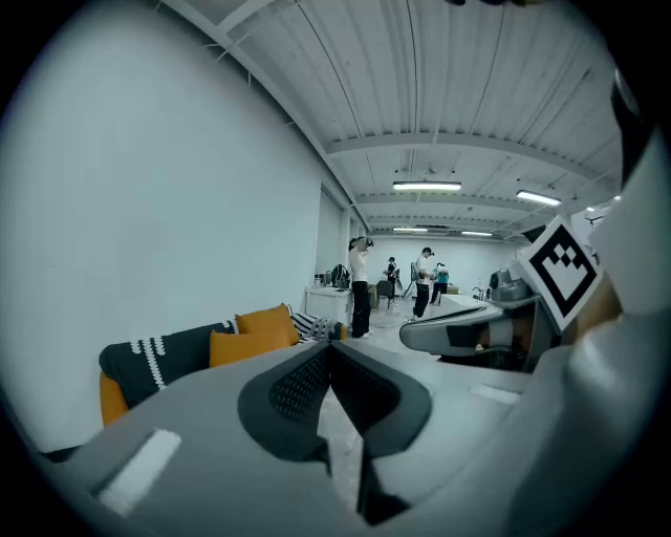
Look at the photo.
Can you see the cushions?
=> yes
